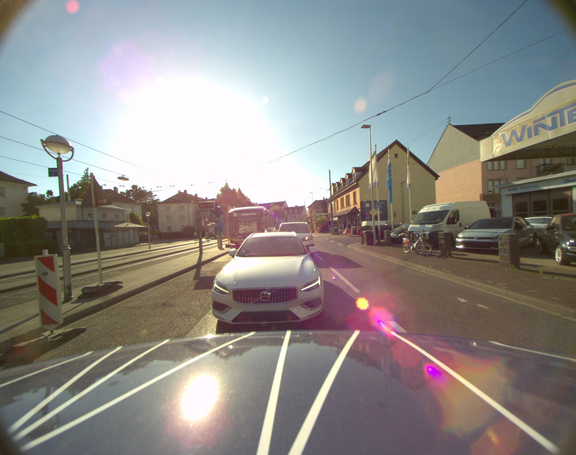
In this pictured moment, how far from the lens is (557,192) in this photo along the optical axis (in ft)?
44.8

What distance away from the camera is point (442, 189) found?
1439 inches

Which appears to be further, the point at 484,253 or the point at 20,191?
the point at 20,191

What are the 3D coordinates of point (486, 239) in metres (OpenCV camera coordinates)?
(8.00, 0.40, 8.21)

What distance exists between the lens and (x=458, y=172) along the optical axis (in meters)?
32.9

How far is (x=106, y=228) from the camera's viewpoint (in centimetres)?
2545

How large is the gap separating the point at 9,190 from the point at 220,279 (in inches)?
1896

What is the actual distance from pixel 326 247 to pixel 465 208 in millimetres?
8612

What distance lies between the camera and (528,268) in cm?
631

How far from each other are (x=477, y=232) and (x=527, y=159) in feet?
10.3

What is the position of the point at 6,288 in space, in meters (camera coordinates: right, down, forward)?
(-9.69, 2.02, 6.93)

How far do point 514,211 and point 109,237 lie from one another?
42579mm

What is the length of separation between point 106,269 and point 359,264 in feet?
38.6

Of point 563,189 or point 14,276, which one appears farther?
point 563,189

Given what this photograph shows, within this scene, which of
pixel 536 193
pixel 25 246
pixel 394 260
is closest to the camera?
pixel 394 260

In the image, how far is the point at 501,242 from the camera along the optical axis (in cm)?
599

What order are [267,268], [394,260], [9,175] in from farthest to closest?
[9,175] > [394,260] > [267,268]

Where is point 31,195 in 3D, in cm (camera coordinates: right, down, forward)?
(-4084, -536, 3199)

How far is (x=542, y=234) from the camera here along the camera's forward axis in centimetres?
745

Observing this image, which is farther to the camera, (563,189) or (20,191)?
(20,191)

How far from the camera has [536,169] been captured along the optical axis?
29051 mm

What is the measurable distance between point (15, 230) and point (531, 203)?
4553cm

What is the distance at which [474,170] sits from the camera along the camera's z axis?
30.2 metres
